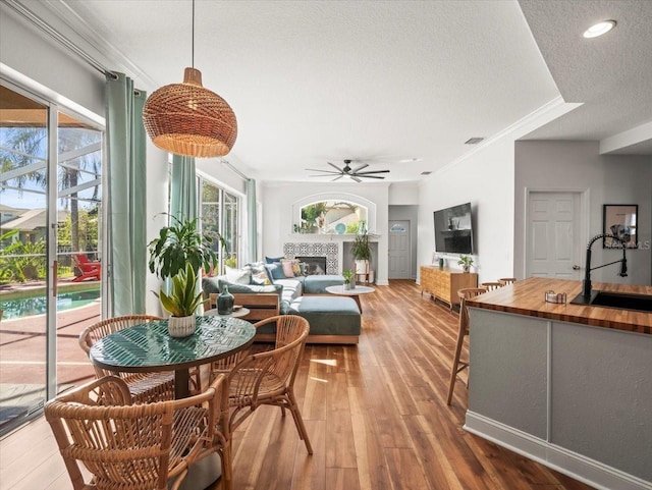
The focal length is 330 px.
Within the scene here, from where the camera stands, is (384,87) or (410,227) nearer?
(384,87)

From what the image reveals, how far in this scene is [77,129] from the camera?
2574 mm

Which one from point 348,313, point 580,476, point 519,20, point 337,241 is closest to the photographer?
point 580,476

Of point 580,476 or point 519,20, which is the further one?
point 519,20

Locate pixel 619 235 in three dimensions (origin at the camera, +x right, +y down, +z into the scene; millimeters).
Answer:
(4125, -129, 4594)

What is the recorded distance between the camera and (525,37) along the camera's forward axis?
7.80 feet

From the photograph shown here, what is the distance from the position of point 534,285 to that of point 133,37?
383cm

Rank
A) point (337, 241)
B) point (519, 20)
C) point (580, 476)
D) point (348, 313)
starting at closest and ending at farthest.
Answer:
1. point (580, 476)
2. point (519, 20)
3. point (348, 313)
4. point (337, 241)

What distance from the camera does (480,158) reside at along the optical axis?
5.48 m

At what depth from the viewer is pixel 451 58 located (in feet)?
8.80

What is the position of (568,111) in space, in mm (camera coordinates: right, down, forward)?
(2565, -1409, 3455)

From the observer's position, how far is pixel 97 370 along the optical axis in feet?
5.32

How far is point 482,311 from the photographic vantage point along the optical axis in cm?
216

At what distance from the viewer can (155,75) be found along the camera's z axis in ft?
9.99

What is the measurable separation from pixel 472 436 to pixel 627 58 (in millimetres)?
2950

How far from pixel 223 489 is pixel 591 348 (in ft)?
6.44

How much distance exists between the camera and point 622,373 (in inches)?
65.2

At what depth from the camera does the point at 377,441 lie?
6.71ft

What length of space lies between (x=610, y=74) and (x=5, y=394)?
5.12m

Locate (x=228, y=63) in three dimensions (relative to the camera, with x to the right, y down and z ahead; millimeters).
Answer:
(-831, -1548, 2795)

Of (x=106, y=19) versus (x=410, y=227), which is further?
(x=410, y=227)

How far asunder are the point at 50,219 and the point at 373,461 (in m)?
2.64

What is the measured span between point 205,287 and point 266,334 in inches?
35.3
